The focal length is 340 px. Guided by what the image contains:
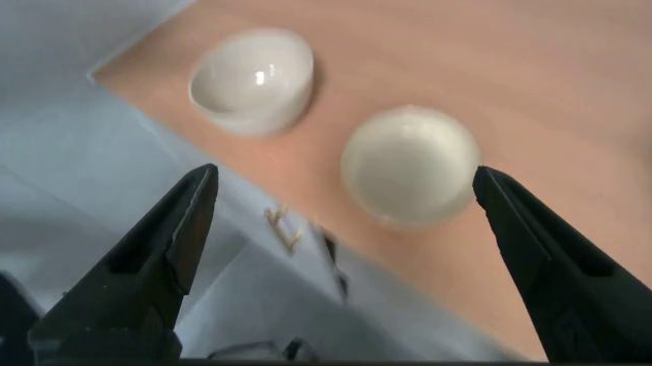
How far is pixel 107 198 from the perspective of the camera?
2.349 ft

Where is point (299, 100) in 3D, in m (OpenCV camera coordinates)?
(-0.029, -0.095, 0.381)

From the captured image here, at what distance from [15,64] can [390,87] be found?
0.565 metres

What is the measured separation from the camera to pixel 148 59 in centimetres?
59.0

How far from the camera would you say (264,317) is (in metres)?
1.034

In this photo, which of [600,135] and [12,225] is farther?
[12,225]

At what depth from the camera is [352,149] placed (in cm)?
37.8

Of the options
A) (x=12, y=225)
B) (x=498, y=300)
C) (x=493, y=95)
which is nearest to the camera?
(x=498, y=300)

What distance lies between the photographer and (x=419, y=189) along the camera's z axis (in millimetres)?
359

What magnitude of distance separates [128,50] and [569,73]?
70.9 cm

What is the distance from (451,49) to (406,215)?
27.7 centimetres

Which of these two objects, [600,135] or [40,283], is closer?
[600,135]

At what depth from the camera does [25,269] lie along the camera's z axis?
2.178 feet

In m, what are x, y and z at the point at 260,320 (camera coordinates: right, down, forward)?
(-0.201, 0.425, 1.032)

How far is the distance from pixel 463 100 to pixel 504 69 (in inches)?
3.12

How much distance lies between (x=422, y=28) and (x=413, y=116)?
209mm

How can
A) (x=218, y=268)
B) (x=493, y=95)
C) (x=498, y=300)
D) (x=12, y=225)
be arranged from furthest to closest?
(x=218, y=268)
(x=12, y=225)
(x=493, y=95)
(x=498, y=300)

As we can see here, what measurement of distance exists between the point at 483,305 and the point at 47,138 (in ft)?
2.351

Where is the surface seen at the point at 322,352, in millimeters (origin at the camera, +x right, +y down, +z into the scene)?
(-9, 482, 951)

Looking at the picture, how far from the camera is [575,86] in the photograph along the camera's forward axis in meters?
0.401

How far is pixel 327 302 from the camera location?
1.013 metres

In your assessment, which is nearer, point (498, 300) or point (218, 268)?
point (498, 300)

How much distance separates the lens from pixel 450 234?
1.072ft
